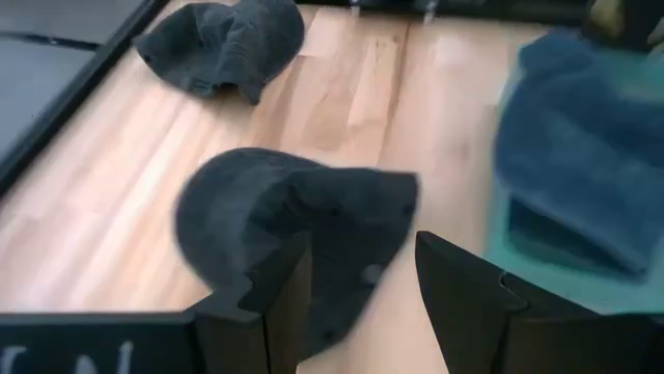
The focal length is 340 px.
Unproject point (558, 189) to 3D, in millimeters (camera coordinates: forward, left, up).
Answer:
(250, -168, 1)

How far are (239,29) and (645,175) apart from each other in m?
0.42

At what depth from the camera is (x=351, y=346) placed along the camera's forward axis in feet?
0.91

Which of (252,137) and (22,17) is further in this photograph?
(22,17)

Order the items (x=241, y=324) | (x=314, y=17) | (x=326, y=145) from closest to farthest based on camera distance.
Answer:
(x=241, y=324) < (x=326, y=145) < (x=314, y=17)

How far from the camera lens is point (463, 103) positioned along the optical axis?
41.0 centimetres

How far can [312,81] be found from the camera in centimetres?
43.7

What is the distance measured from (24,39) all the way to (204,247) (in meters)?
2.69

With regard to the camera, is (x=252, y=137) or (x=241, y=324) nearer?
(x=241, y=324)

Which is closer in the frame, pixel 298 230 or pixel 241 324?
pixel 241 324

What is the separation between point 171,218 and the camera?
34.2 cm

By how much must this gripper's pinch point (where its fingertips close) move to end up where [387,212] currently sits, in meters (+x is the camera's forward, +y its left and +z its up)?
(0.188, -0.036, 0.000)

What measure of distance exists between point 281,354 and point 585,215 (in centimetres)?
25.7

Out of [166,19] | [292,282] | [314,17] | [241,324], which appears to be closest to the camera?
[241,324]

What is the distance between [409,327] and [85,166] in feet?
1.27

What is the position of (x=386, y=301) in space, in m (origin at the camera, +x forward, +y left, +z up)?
(0.295, -0.045, -0.098)

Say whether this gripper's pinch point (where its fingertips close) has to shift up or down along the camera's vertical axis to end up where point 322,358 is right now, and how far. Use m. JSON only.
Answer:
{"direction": "down", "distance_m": 0.119}

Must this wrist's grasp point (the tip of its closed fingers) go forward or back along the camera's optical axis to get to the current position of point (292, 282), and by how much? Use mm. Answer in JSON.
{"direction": "back", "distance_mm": 34}

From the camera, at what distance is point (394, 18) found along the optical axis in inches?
19.76

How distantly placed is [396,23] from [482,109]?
196 millimetres

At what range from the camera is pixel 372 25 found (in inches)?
19.47

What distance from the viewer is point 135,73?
17.96 inches

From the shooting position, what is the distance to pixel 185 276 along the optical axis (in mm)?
311

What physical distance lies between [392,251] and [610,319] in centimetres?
26.8

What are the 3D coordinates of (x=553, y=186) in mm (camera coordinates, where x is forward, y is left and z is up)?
(252, -165, 3)

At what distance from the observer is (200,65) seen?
0.44 meters

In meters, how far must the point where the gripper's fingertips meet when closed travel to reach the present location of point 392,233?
0.20
